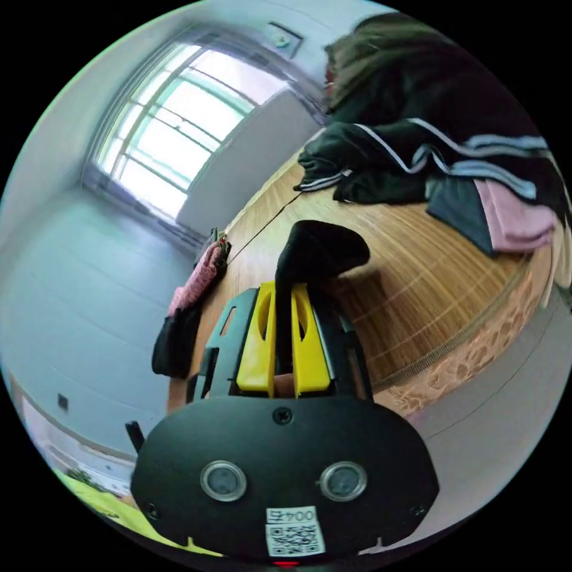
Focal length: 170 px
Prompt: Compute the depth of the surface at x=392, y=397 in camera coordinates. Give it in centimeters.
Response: ~16.6 centimeters

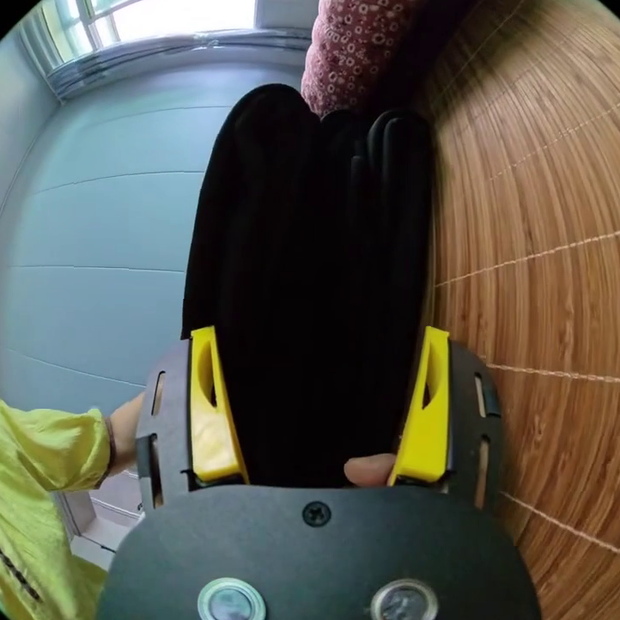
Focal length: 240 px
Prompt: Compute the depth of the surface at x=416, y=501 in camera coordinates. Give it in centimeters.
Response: ~4.0 centimeters

